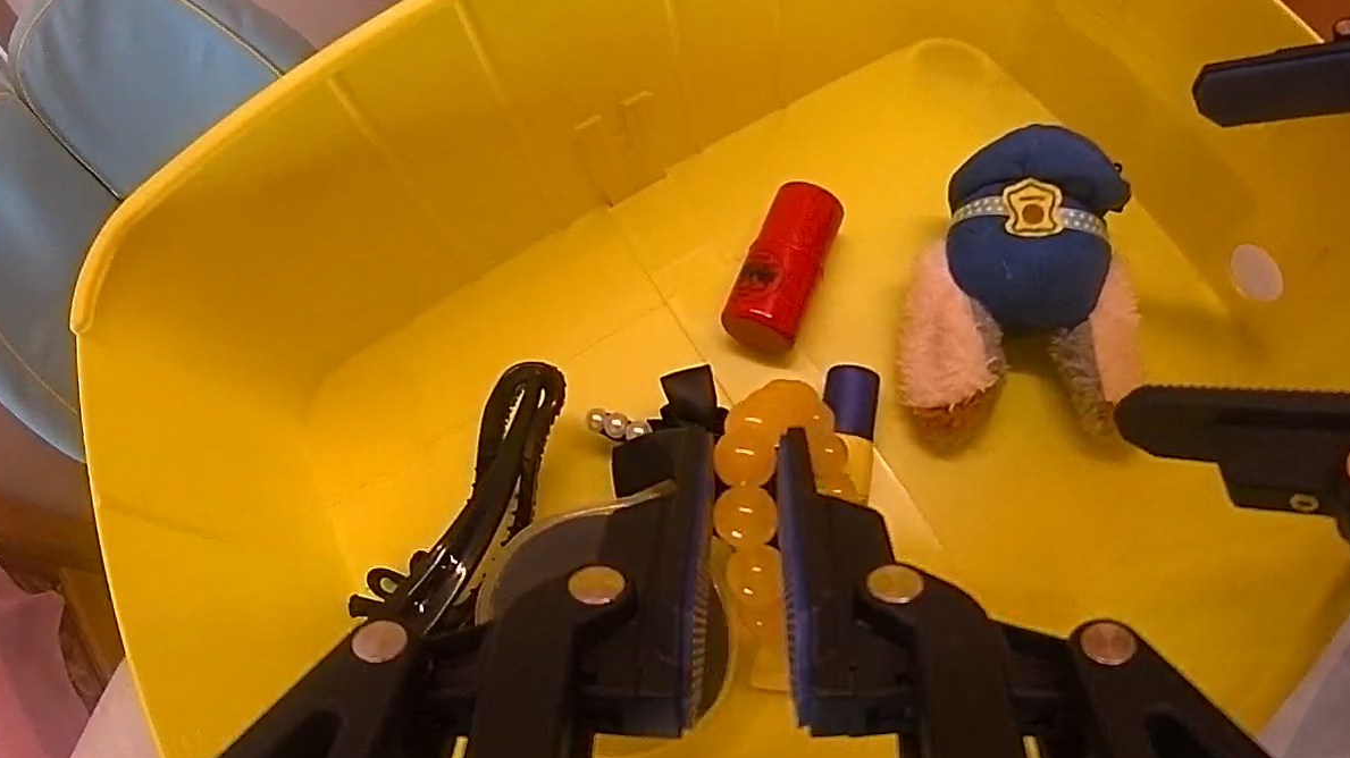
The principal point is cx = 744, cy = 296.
Operator: Please provide the camera-relative position of the short red tube as an (x, y, z) triple in centimetres, using the convention x right, y down, z forward.
Robot: 1.3, -0.3, 21.5
